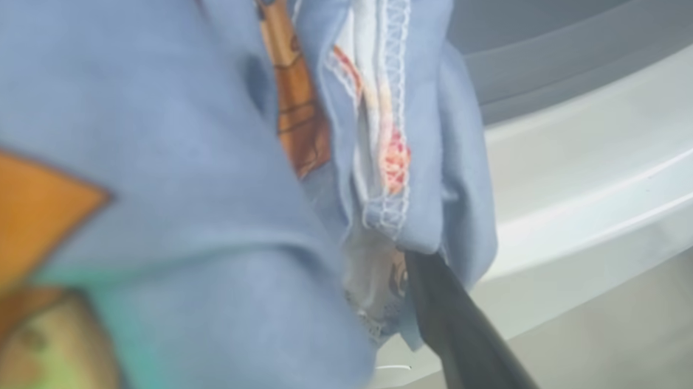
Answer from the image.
Measured from the camera, the spot at (x=598, y=201) is one hundred forty-nine millimetres away.
The camera depth at the spot at (x=576, y=191) is one hundred forty-seven millimetres.
The spot at (x=610, y=226) has a depth from the camera of one hundred fifty-one millimetres.
As the crow flies, the spot at (x=606, y=188) to the spot at (x=550, y=371) is five hundred sixty millimetres.
